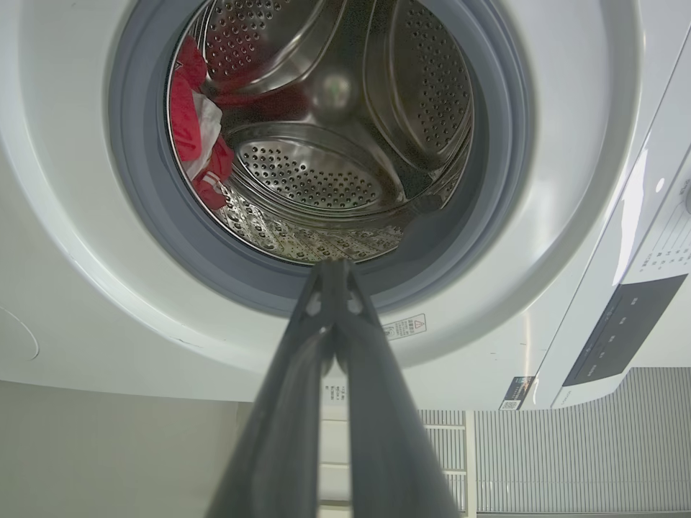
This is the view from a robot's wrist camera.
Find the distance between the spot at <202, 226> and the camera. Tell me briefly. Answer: The distance between the lens and the spot at <202, 226> is 38.5 cm.
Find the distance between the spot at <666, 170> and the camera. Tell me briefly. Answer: The distance between the lens and the spot at <666, 170> is 27.2 cm.
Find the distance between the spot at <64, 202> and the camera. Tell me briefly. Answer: The distance between the lens and the spot at <64, 202> is 31.6 cm.
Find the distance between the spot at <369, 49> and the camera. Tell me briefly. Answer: The distance between the lens and the spot at <369, 49> is 56.9 cm.
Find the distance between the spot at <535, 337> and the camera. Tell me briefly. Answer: The distance between the lens and the spot at <535, 337> is 37.2 cm.
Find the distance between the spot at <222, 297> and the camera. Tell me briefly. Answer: The distance between the lens and the spot at <222, 297> is 38.1 cm.
